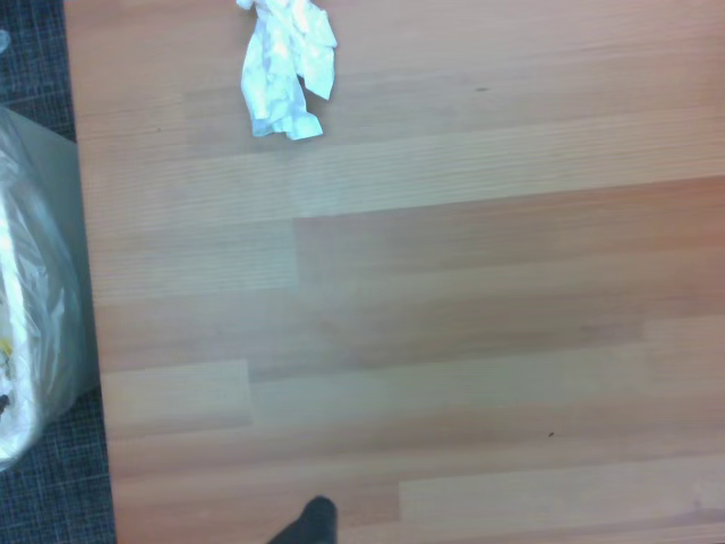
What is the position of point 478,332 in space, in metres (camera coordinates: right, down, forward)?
(0.067, 0.036, 0.429)

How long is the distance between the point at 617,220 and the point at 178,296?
28.1 centimetres

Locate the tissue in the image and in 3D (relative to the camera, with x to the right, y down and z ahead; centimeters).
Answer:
[286, 69], at (-5.3, -12.8, 42.2)

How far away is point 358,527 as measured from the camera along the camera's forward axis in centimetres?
42.8

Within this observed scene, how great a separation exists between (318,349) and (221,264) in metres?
0.081

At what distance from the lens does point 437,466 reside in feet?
1.405

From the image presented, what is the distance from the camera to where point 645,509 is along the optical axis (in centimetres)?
43.0

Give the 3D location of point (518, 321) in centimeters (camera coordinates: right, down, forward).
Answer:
(9.2, 2.9, 43.0)

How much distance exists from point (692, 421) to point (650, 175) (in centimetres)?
15.7

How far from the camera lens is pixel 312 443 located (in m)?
0.427

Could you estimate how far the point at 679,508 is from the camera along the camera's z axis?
430mm

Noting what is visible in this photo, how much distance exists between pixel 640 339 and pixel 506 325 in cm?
8.4

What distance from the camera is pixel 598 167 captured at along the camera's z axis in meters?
0.431

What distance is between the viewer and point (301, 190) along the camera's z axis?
429 millimetres

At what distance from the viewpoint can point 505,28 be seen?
1.416 feet
